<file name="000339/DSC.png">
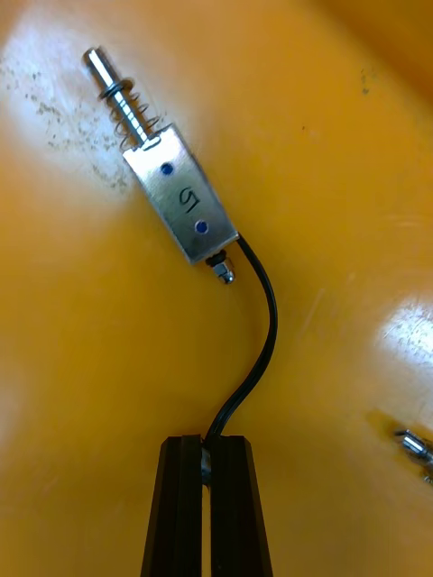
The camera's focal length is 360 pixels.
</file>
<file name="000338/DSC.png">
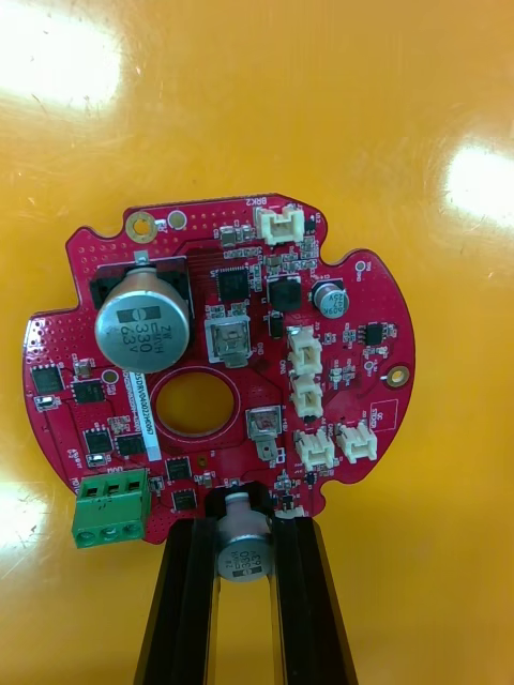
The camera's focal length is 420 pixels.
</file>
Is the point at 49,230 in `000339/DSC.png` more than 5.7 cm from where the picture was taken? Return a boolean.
true

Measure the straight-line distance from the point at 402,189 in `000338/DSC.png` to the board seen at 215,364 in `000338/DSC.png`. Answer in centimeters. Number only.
6.5

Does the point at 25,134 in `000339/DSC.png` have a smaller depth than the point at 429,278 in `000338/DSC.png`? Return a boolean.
true

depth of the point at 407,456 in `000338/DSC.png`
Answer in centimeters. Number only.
13.0

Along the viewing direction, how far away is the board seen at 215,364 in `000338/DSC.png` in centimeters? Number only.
9.6

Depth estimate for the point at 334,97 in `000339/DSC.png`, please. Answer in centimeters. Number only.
9.6

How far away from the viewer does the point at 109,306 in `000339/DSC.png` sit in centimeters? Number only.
9.8

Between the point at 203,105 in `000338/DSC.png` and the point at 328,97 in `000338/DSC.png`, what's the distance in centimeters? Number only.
2.9

